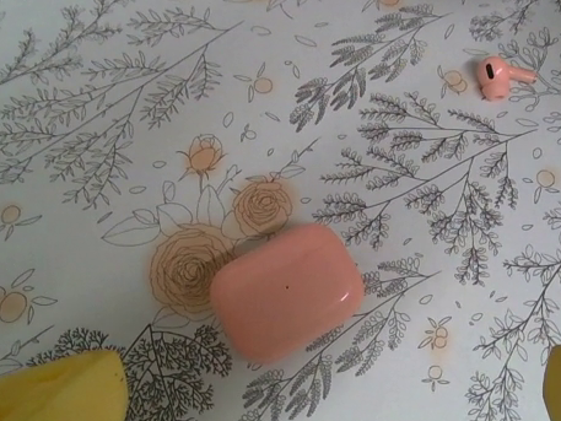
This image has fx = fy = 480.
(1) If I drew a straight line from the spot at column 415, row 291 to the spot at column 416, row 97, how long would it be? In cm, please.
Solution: 9.9 centimetres
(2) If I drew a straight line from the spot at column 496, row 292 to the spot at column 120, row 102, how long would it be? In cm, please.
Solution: 20.2 centimetres
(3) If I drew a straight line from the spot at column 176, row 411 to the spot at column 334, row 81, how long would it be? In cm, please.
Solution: 17.0 centimetres
